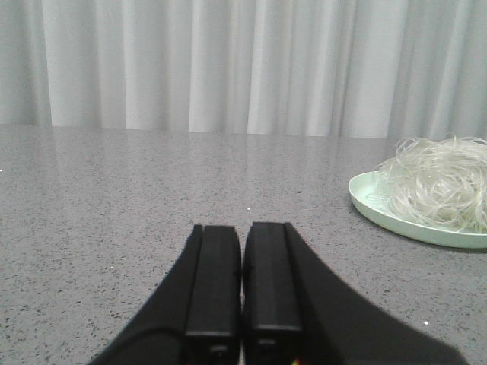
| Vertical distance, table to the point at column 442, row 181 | 51 millimetres. |
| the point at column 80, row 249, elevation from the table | 0 millimetres. |
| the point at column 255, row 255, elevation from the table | 118 millimetres. |
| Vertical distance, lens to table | 171 millimetres. |
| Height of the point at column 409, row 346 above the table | 125 millimetres. |
